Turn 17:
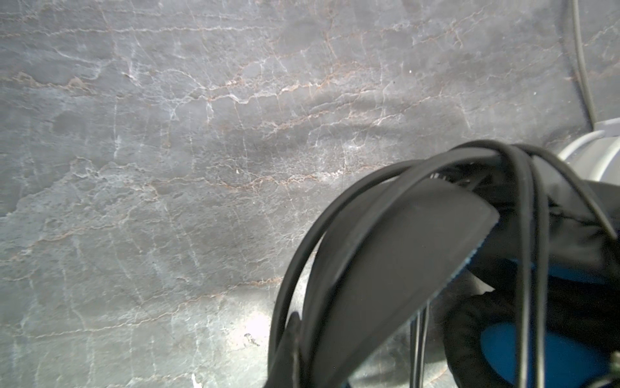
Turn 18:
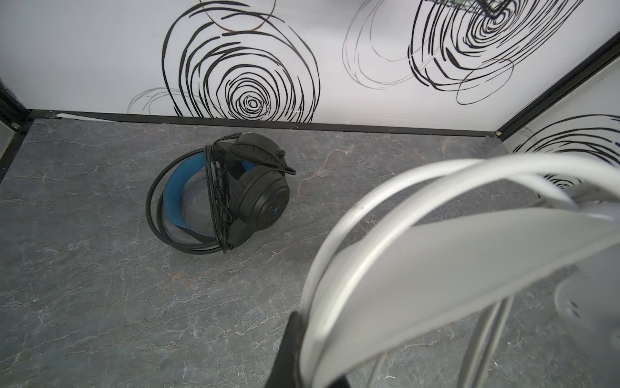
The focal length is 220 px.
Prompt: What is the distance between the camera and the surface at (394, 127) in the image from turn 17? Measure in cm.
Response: It's roughly 17 cm from the lens.

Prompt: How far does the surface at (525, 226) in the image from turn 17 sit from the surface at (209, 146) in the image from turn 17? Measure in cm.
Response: Best guess: 17 cm.

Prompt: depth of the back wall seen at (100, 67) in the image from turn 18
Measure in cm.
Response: The back wall seen at (100, 67) in the image from turn 18 sits about 39 cm away.

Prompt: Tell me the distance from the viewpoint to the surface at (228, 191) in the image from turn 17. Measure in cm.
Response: Depth: 14 cm.

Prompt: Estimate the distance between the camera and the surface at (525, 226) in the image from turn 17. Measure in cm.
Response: Somewhere near 9 cm.

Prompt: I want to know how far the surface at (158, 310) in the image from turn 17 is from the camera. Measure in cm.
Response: The camera is 13 cm from the surface at (158, 310) in the image from turn 17.

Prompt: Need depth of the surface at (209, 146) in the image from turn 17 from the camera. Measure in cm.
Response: Estimated at 14 cm.

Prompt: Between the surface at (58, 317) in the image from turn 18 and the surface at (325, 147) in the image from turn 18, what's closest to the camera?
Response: The surface at (58, 317) in the image from turn 18 is the nearer one.

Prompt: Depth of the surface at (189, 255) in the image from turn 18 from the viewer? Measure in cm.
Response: Looks like 34 cm.

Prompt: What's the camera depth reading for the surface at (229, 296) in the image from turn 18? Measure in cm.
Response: That's 33 cm.

